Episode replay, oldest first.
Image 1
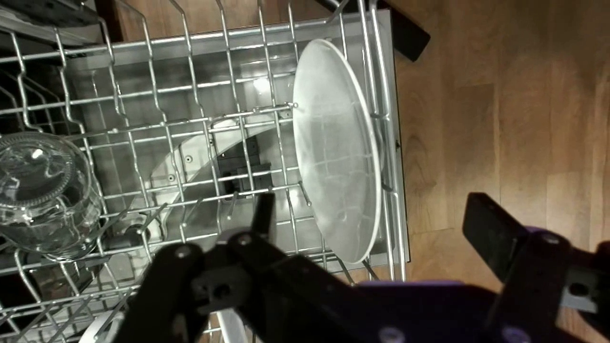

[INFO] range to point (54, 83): 72.2 centimetres.
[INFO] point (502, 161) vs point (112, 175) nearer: Point (112, 175).
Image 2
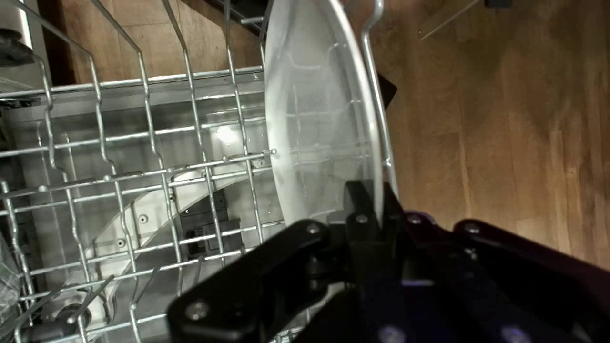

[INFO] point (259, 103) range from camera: 75.3 centimetres.
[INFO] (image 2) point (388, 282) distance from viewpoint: 8.8 centimetres.
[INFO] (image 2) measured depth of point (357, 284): 8.6 centimetres.
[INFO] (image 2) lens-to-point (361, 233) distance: 11.9 centimetres.
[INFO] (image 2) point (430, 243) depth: 10.7 centimetres.
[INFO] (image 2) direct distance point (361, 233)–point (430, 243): 2.3 centimetres.
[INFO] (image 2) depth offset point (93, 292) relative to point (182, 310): 24.4 centimetres.
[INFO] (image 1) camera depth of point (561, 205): 108.4 centimetres.
